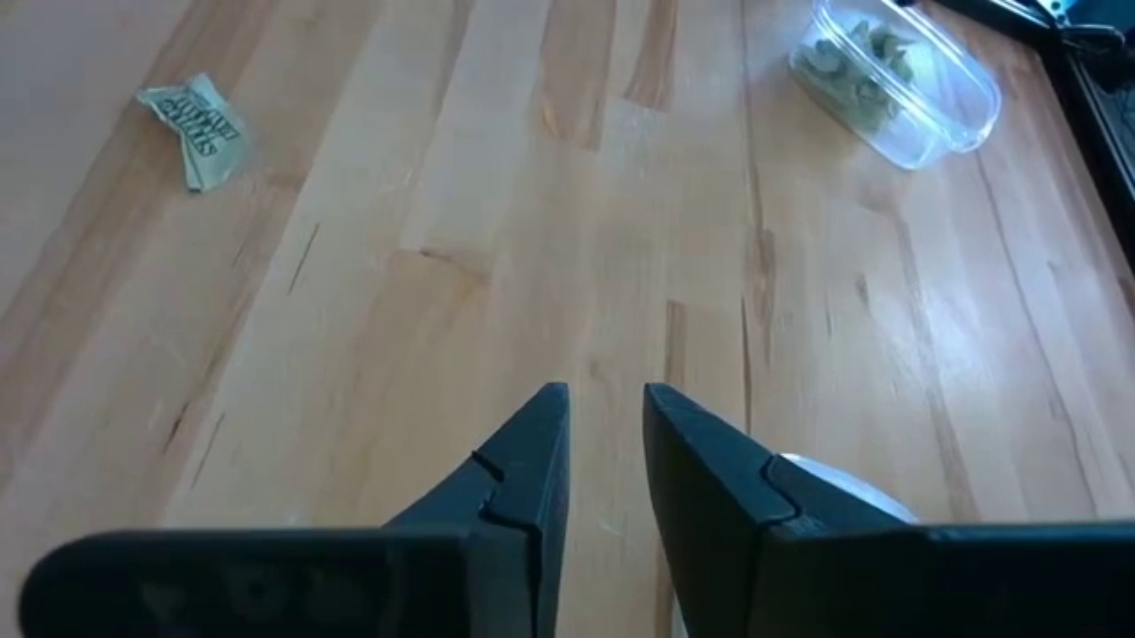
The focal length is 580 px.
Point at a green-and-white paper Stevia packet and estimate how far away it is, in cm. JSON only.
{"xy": [190, 107], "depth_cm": 24.1}
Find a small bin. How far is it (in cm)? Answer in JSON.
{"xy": [880, 64], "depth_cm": 36.8}
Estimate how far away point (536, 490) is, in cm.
6.7
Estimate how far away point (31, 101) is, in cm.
22.8
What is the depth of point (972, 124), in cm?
37.4
